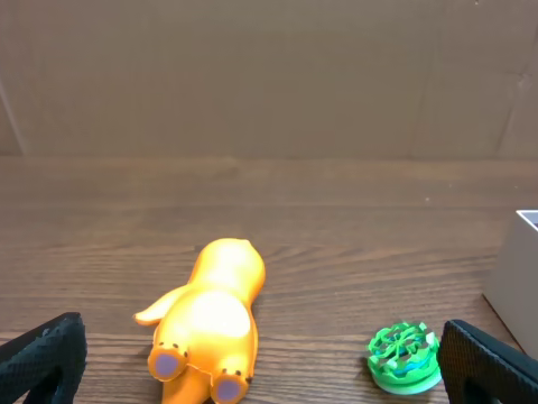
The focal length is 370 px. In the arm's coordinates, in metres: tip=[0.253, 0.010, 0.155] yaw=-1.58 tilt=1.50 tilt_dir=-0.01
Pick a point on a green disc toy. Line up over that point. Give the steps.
Green disc toy: at (404, 346)
Going straight down, the gripper lands: below the image
Offset right in the image ≈ 0.097 m
Offset up in the image ≈ 0.101 m
Image right, in the arm's axes = (cos(yaw), sin(yaw)) = (cos(-1.58), sin(-1.58)) = (-0.009, -1.000)
Image up, in the arm's axes = (-sin(yaw), cos(yaw)) = (1.000, -0.009)
Move = offset right * image right + offset up * image up = 0.097 * (-0.009, -1.000) + 0.101 * (1.000, -0.009) = (0.100, -0.098) m
New position = tip + move = (0.253, 0.010) + (0.100, -0.098) = (0.353, -0.088) m
Distance to move = sqrt(0.100^2 + (-0.098)^2) = 0.140 m
Lined up to begin with (within 0.02 m)? 0.140 >= 0.02, so no
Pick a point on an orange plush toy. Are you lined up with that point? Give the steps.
Orange plush toy: at (202, 358)
Going straight down, the gripper lands: below the image
Offset right in the image ≈ -0.035 m
Offset up in the image ≈ 0.072 m
Image right, in the arm's axes = (cos(yaw), sin(yaw)) = (cos(-1.58), sin(-1.58)) = (-0.009, -1.000)
Image up, in the arm's axes = (-sin(yaw), cos(yaw)) = (1.000, -0.009)
Move = offset right * image right + offset up * image up = -0.035 * (-0.009, -1.000) + 0.072 * (1.000, -0.009) = (0.072, 0.034) m
New position = tip + move = (0.253, 0.010) + (0.072, 0.034) = (0.325, 0.044) m
Distance to move = sqrt(0.072^2 + 0.034^2) = 0.080 m
Lined up (within 0.02 m)? 0.080 >= 0.02, so no
